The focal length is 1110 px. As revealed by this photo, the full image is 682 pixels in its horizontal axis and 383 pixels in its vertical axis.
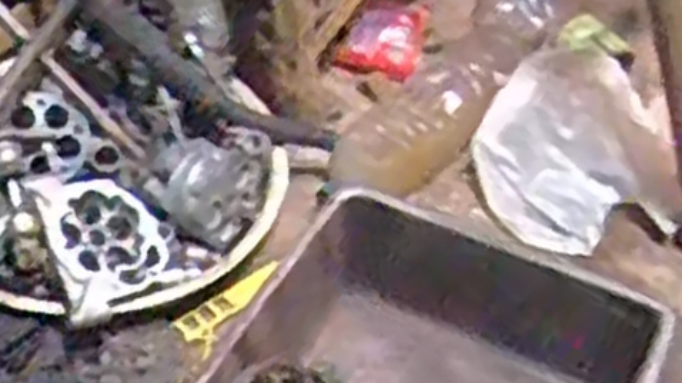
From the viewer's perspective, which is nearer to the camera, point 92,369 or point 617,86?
point 92,369

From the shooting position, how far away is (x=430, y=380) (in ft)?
3.133

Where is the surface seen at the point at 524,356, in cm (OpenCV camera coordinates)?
(15.8, 14.2, 96.7)

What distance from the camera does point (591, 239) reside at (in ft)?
3.649

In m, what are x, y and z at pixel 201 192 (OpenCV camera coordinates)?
(-0.127, 0.001, 1.004)

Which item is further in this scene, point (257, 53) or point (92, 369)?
point (257, 53)

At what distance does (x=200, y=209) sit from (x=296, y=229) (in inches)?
5.92

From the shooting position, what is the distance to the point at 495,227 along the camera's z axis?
44.15 inches

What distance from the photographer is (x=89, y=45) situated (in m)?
1.072

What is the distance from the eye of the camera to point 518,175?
3.766 ft

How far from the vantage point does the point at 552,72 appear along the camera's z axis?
3.924 ft

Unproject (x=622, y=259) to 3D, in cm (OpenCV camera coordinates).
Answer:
(27.6, 6.7, 110.5)

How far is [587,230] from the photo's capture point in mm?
1116

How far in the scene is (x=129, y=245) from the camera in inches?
38.68

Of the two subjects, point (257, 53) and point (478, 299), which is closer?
point (478, 299)

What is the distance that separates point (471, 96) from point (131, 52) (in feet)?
1.165

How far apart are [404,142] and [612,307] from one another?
301 millimetres

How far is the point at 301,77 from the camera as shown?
3.822 ft

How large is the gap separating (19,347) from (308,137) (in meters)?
0.353

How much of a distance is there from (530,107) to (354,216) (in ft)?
0.952

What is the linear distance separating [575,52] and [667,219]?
0.753 ft
